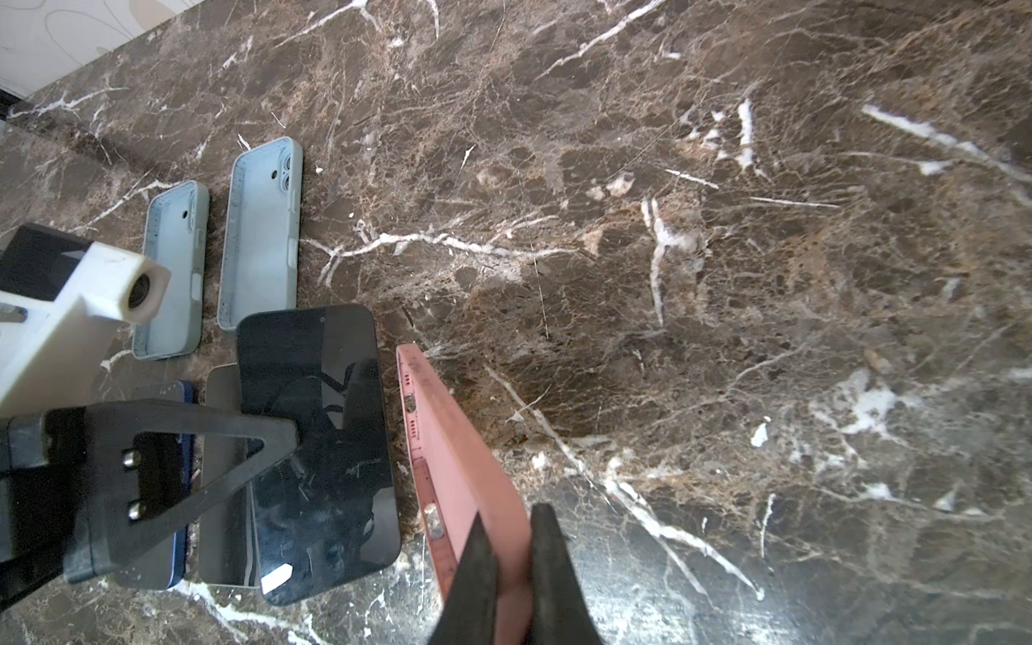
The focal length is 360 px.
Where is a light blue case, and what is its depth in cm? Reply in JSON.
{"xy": [177, 213], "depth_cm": 34.7}
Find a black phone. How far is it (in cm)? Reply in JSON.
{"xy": [324, 507], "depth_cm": 19.7}
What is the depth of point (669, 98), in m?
0.219
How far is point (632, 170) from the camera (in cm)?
21.9
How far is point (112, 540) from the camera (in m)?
0.155
